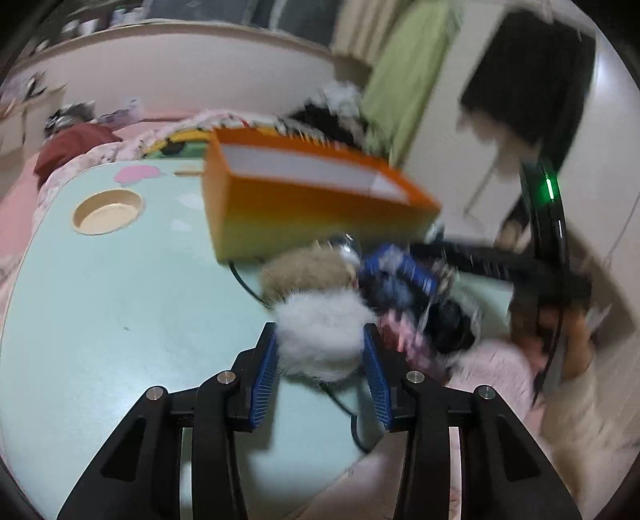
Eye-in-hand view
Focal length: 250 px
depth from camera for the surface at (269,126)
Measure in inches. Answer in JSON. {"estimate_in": 13.6}
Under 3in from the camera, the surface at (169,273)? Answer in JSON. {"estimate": false}
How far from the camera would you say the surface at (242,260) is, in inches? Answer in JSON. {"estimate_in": 6.6}
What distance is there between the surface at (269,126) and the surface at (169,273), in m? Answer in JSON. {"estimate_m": 0.311}
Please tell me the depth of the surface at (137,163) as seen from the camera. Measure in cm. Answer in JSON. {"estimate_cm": 22.1}
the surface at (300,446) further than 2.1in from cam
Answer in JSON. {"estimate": true}
